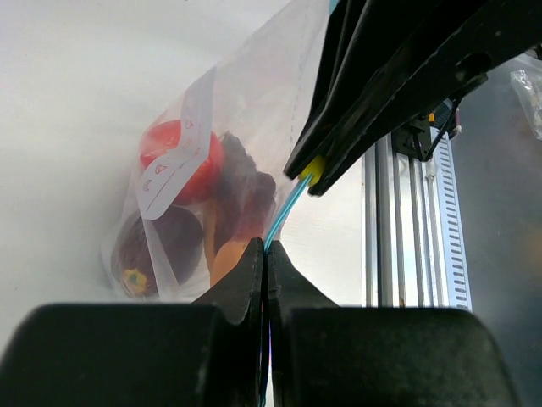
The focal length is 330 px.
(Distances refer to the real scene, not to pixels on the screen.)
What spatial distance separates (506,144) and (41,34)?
29.17 inches

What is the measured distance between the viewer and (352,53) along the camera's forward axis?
104mm

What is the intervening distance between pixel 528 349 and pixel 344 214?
321mm

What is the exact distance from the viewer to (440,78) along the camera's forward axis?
101mm

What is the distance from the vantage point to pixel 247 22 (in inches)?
19.61

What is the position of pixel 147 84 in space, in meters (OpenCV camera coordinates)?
(-0.153, -0.150, 0.404)

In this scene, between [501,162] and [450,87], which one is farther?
[501,162]

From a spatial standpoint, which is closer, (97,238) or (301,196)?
(97,238)

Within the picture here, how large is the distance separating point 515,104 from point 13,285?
860 mm

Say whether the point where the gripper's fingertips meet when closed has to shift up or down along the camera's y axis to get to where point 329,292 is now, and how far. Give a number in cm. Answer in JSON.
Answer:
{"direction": "down", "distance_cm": 8.0}

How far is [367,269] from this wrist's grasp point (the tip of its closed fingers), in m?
0.297

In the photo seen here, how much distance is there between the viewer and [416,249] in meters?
0.449

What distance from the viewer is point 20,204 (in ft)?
1.022

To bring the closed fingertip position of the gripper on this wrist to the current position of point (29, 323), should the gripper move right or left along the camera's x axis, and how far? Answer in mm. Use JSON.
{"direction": "left", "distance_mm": 23}

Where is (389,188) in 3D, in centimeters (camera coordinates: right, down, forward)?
(16.9, -2.6, 47.5)

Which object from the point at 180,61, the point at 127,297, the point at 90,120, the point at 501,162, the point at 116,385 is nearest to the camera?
the point at 116,385

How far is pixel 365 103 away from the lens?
4.51 inches

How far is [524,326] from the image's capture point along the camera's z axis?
1.523 ft

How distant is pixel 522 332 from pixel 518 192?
242 millimetres

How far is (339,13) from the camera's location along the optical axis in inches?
5.60

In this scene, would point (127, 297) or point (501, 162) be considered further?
point (501, 162)

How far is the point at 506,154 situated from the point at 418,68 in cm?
62.5

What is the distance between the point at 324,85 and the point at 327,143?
3.3 cm

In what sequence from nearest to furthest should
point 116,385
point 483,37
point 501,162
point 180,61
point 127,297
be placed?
point 116,385
point 483,37
point 127,297
point 180,61
point 501,162

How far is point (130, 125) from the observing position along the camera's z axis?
0.377m

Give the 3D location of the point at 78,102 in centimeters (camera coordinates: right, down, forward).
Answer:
(-21.7, -11.7, 36.6)

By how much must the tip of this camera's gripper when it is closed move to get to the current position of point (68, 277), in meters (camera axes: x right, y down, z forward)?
(-0.188, 0.047, 0.154)
